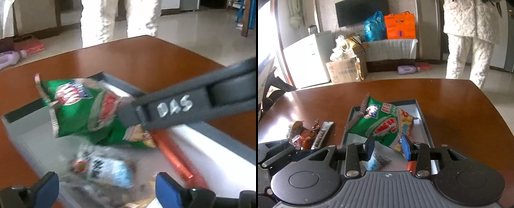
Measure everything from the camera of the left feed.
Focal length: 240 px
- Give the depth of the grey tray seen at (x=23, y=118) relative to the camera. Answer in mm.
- It's about 296 mm away.
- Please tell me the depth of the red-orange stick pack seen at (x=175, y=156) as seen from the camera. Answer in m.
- About 0.247 m.
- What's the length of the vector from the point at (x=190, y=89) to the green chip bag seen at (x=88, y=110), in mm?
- They're about 141 mm apart.
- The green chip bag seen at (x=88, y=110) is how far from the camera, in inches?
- Looks like 9.0 in.
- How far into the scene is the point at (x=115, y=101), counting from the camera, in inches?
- The depth is 9.9 in.
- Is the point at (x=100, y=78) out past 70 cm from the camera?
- No.
